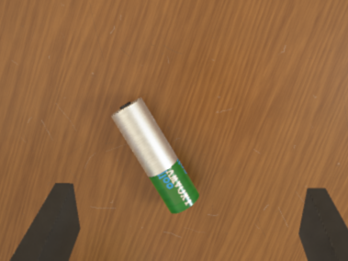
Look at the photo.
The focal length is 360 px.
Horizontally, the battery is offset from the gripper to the left.
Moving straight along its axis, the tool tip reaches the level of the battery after ten centimetres.
